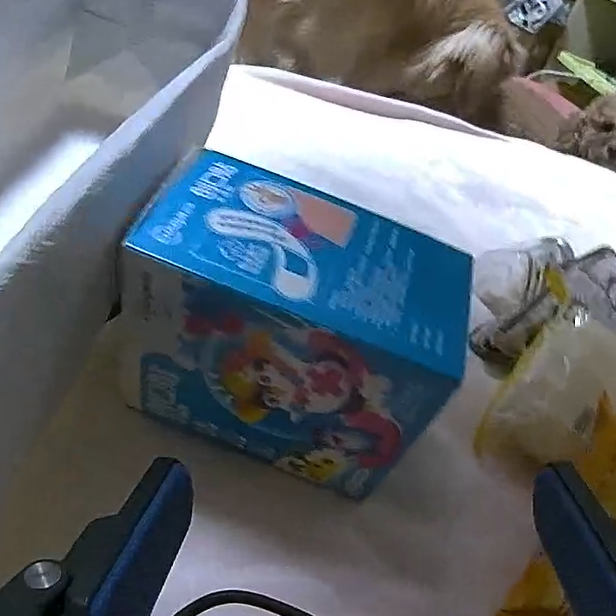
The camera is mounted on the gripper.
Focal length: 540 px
(1) At which pixel can you see a blue carton, and how far away, in cm?
Solution: (298, 314), 14 cm
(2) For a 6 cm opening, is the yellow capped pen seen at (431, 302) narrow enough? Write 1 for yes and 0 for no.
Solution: Yellow capped pen not found
